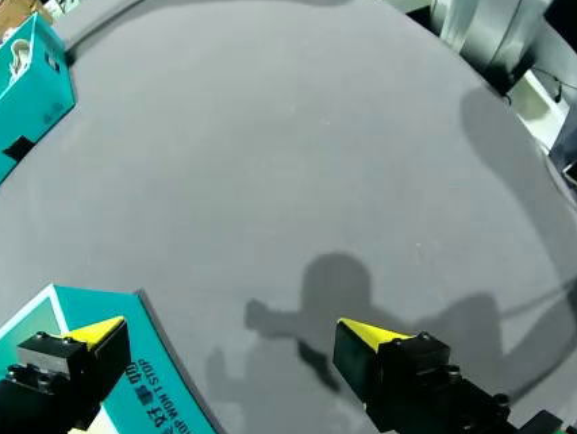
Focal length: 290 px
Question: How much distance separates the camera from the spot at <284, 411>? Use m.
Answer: about 0.260 m

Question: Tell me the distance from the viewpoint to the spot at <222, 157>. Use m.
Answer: about 0.347 m

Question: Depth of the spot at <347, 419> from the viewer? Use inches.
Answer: about 9.9 in

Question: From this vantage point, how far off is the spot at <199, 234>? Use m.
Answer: about 0.321 m

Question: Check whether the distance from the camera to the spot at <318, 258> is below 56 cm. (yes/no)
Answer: yes

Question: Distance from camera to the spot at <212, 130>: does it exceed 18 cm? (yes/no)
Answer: yes

